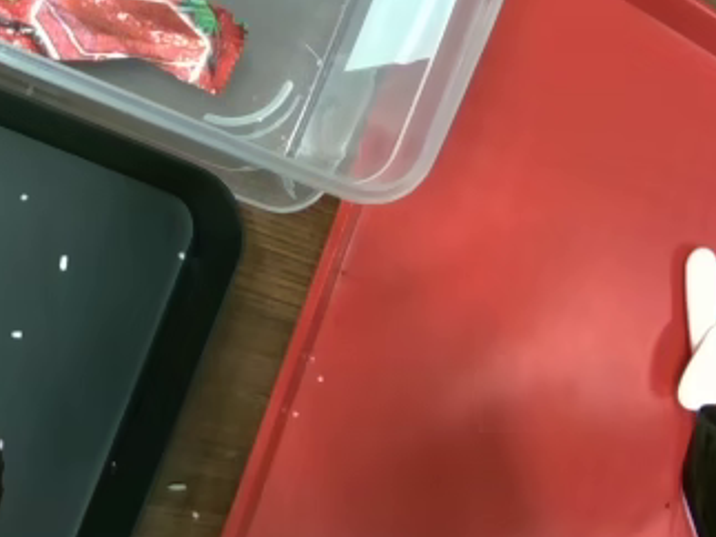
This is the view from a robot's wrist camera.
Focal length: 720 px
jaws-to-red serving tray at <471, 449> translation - 5.9 centimetres right; 17.9 centimetres down; 17.2 centimetres forward
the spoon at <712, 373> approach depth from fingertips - 21.6 centimetres
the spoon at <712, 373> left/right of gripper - Right
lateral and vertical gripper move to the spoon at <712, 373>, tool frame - 18.9 centimetres right; 17.3 centimetres down
